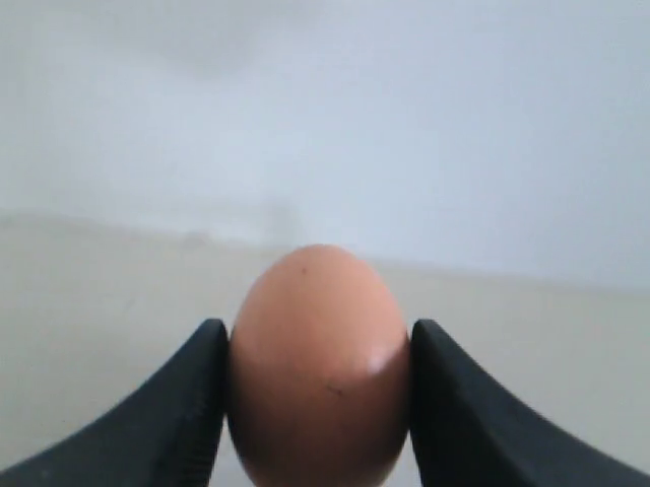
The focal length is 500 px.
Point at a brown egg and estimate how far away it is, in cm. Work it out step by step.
Pixel: (321, 375)
Opposite edges: (230, 366), (408, 366)
Apparent size = 408 - 230 = 178 px
Physical size ~ 3.7 cm
Depth = focal length * physical size / apparent size = 500 * 3.7 / 178 = 10.4 cm
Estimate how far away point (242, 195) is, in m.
0.38
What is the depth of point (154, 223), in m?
0.41
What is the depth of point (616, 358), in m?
0.35
